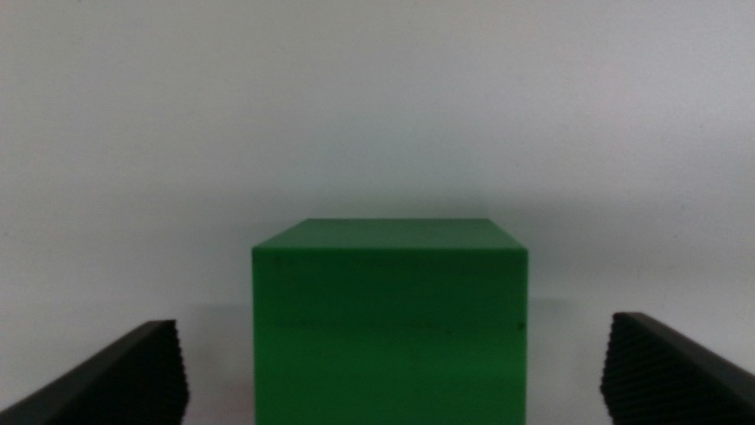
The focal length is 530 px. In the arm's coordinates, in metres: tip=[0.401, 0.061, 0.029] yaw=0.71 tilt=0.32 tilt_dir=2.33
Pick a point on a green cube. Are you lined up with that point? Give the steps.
Green cube: pixel (389, 319)
Where the gripper would land: (403, 359)
Gap right in the image ≈ -0.003 m
Gap up in the image ≈ 0.013 m
Image right, in the arm's axes = (cos(yaw), sin(yaw)) = (cos(0.71), sin(0.71)) = (0.758, 0.652)
Image up, in the arm's axes = (-sin(yaw), cos(yaw)) = (-0.652, 0.758)
Move = gap right × image right + gap up × image up = -0.003 × (0.758, 0.652) + 0.013 × (-0.652, 0.758) = (-0.011, 0.008) m
Target = tip + move = (0.401, 0.061) + (-0.011, 0.008) = (0.390, 0.069) m
Distance to move = √((-0.011)² + 0.008²) = 0.014 m
Lined up (within 0.02 m)? 0.014 < 0.02, so yes
